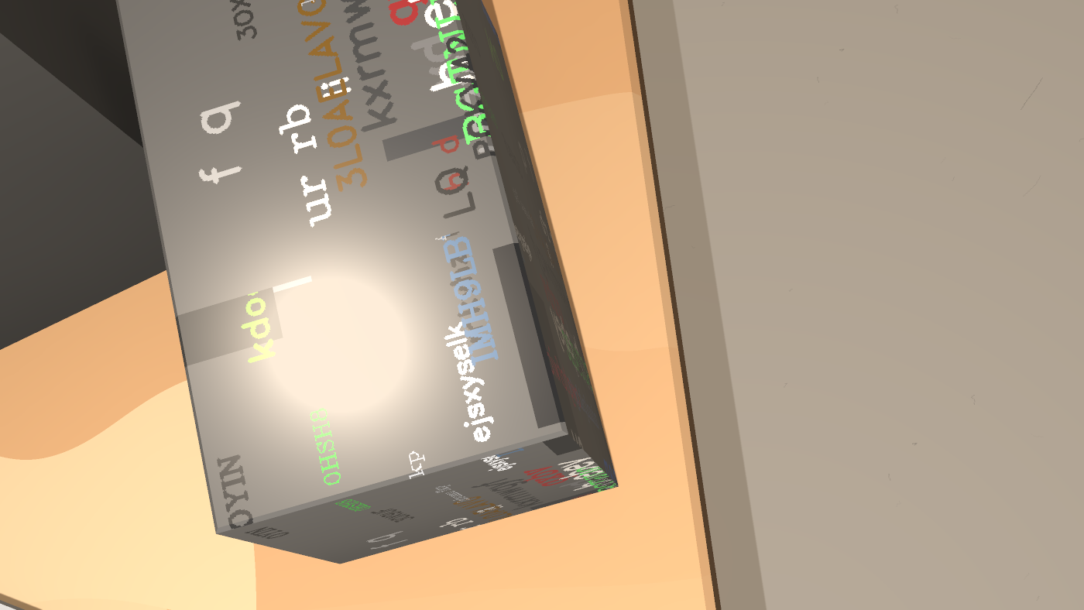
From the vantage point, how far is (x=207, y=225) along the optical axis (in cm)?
27.3

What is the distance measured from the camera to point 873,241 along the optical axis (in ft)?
4.175

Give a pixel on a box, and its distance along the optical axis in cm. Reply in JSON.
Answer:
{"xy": [358, 271], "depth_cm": 26.6}

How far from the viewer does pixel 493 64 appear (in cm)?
31.9

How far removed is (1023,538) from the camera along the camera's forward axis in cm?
119.3

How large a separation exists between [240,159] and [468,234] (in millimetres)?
47

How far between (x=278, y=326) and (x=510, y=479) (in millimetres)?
53

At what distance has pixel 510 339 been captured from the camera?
258mm

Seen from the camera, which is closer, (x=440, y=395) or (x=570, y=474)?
(x=440, y=395)

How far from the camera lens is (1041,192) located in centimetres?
125.8

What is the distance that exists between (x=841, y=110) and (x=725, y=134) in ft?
0.339

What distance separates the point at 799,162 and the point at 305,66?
1062 mm

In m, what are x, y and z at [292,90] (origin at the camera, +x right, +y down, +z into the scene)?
(-0.047, -0.040, 0.277)

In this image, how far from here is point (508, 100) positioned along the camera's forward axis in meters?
0.330

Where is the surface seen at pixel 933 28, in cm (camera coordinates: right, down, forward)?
(34.8, -24.6, 131.0)

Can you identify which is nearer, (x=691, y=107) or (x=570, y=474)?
(x=570, y=474)

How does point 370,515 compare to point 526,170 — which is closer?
point 370,515

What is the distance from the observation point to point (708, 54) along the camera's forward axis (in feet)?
4.395
